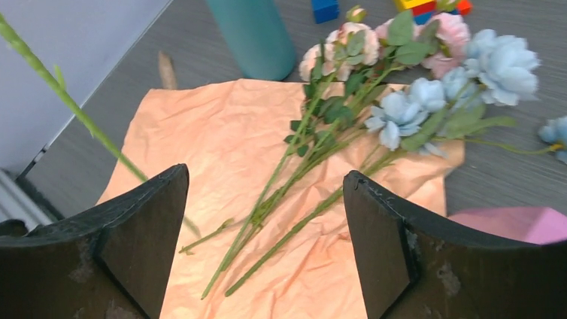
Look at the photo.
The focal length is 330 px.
**Should the end effector go left or right so it's aligned with the stems at (287, 183)?
A. left B. right**
B. right

**what sideways move puts the gripper in line with the pink box at (521, 221)?
A. right: 16.7 centimeters B. left: 16.7 centimeters**
A. right: 16.7 centimeters

**How far in the gripper's pointing direction does the stems at (287, 183) lie beyond the fingertips?
A. 22.5 centimeters B. 15.6 centimeters**
B. 15.6 centimeters

